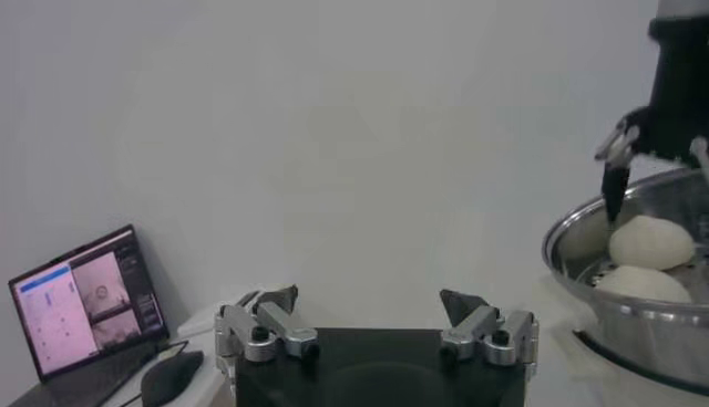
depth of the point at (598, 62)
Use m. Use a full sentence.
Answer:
The point at (598, 62) appears at a camera distance of 0.572 metres.
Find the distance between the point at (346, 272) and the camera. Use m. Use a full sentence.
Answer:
As far as I can tell, the point at (346, 272) is 0.716 metres from the camera.
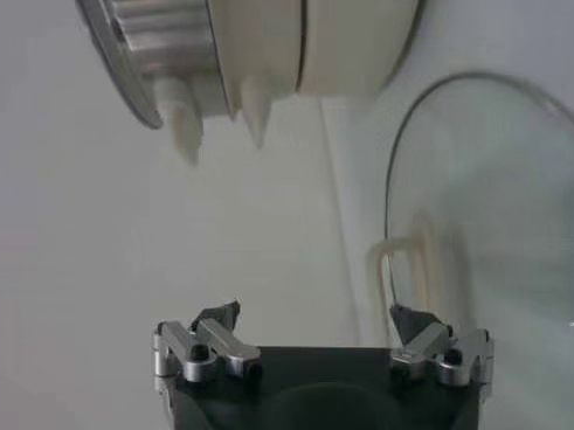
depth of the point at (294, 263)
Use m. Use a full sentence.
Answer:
The point at (294, 263) appears at a camera distance of 0.615 metres.
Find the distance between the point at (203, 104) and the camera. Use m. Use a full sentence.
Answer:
As far as I can tell, the point at (203, 104) is 0.293 metres from the camera.
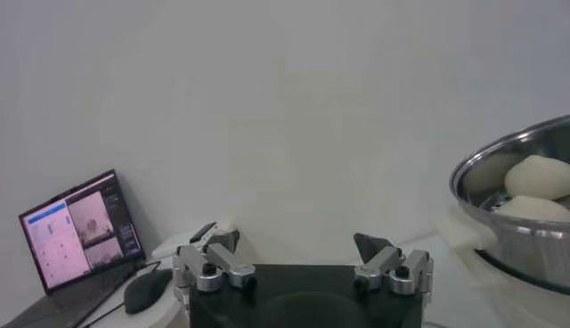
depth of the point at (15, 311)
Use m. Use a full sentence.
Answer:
The point at (15, 311) appears at a camera distance of 0.971 metres.
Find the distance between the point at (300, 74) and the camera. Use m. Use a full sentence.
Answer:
As far as I can tell, the point at (300, 74) is 0.638 metres from the camera.
